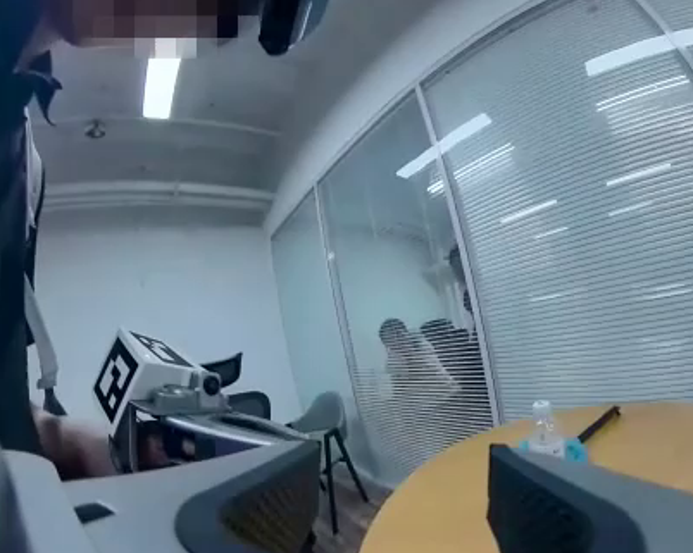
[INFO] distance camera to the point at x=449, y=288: 1121 millimetres
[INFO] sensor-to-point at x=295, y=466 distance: 72 millimetres
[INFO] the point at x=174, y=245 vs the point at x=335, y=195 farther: the point at x=174, y=245
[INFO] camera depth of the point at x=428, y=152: 1216 millimetres
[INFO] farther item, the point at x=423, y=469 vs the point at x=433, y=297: the point at x=433, y=297
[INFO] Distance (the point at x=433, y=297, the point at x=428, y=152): 723 millimetres
